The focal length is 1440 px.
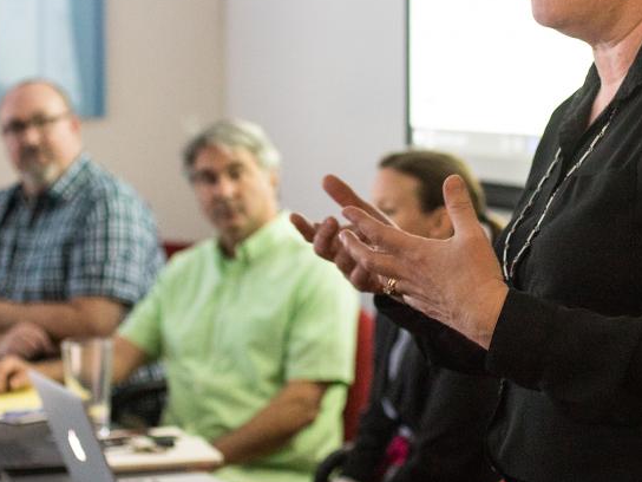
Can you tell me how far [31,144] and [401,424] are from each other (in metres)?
1.71

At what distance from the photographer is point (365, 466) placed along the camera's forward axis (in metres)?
2.98

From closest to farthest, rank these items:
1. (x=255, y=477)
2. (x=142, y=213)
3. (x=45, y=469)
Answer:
(x=45, y=469) < (x=255, y=477) < (x=142, y=213)

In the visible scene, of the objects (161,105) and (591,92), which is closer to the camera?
(591,92)

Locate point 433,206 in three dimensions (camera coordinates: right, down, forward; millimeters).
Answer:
(219, -68, 2788)

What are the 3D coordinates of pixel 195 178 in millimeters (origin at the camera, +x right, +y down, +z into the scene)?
(-311, -153, 3547)

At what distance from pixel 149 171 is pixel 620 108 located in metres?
4.32

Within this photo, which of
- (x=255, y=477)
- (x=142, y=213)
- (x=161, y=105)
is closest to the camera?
(x=255, y=477)

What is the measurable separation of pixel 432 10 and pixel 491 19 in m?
0.39

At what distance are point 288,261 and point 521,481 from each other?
1.87 m

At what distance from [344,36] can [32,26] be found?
1620mm

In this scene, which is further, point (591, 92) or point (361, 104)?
point (361, 104)

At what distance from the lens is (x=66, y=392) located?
2.21 m

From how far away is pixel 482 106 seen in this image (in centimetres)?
345

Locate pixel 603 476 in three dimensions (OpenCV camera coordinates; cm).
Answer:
(28, 23, 144)

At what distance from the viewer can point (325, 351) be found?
3.22 metres

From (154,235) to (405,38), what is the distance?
93cm

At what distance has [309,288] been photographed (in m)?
3.30

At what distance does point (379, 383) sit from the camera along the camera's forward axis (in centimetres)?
305

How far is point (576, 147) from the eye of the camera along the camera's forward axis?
1.61m

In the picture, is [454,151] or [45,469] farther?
[454,151]

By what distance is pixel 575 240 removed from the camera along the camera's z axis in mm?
1455

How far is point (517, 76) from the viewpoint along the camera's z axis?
3282 millimetres
